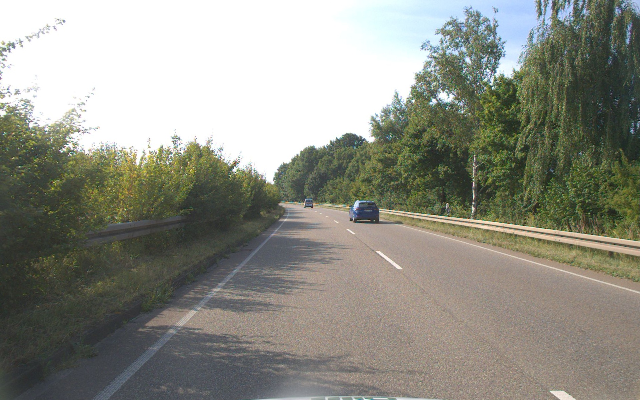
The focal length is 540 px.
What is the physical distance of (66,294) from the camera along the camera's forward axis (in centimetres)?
682

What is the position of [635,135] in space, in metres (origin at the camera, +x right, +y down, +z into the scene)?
(12.96, -2.44, 22.49)

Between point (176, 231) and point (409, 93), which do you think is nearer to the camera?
point (176, 231)

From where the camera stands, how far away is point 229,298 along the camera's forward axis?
834 cm

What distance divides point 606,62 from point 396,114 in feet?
122

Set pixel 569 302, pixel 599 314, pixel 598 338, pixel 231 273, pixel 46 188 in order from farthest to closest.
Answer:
pixel 231 273 → pixel 569 302 → pixel 599 314 → pixel 598 338 → pixel 46 188

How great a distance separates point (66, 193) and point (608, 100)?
20780mm

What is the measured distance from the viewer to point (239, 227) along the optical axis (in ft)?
72.4

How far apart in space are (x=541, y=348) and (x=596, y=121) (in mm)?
19281

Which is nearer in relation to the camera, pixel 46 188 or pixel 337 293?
pixel 46 188

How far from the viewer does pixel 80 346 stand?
5249 mm

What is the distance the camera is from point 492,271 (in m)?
11.9

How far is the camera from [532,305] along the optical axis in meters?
7.99

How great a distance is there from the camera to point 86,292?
23.9ft

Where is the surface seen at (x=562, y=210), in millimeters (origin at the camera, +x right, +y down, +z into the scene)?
(8781, 487, 19915)

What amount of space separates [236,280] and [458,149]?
105 ft

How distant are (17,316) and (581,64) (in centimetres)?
2123

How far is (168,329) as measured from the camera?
6.35 meters

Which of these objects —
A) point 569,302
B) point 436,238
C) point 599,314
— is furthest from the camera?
point 436,238

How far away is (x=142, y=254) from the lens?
11.0 m

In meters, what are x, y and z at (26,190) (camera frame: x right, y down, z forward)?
(-3.08, -0.06, 5.54)

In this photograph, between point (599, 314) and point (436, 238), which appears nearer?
point (599, 314)

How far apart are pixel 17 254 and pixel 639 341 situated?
6904 millimetres
